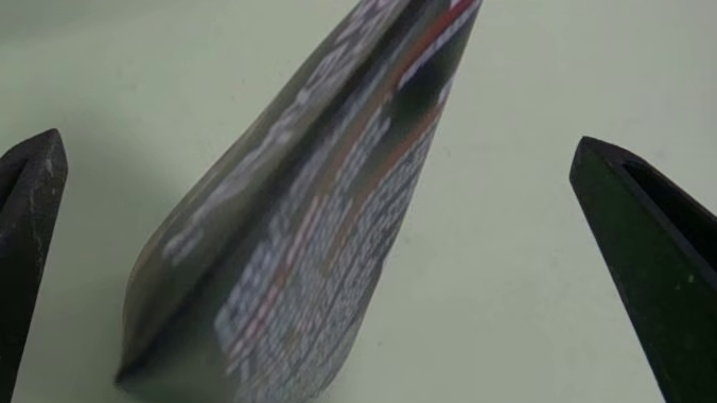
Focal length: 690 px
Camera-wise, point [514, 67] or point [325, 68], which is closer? point [325, 68]
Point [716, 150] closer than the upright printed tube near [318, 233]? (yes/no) no
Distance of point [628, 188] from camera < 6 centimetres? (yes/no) no
